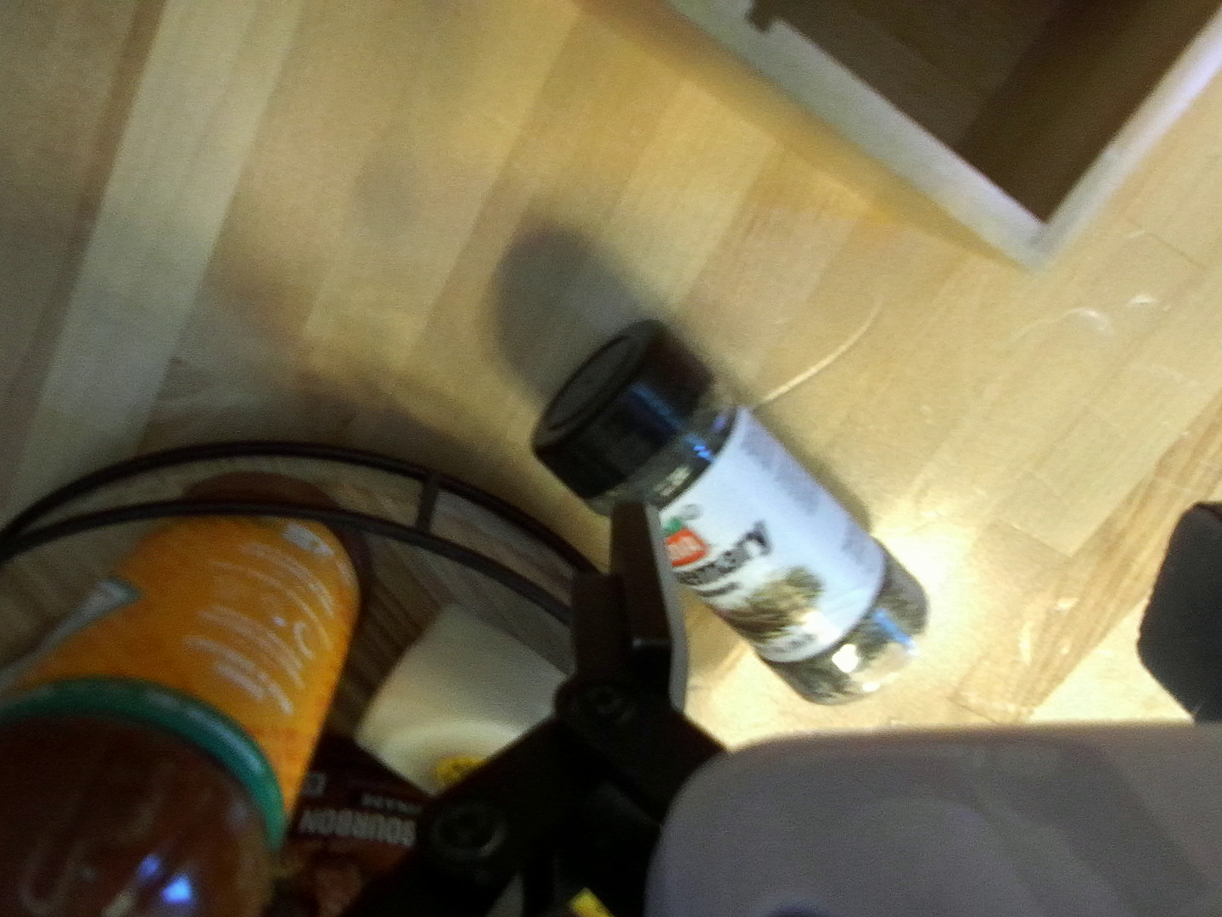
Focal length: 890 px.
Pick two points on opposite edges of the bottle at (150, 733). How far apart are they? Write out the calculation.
Real size ≈ 5.0 cm
Edges: (11, 689), (301, 782)
Apparent size = √((301 - 11)² + (782 - 689)²) = 305 px
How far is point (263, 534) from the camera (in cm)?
19.6
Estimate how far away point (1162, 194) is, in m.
0.22
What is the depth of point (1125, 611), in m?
0.27
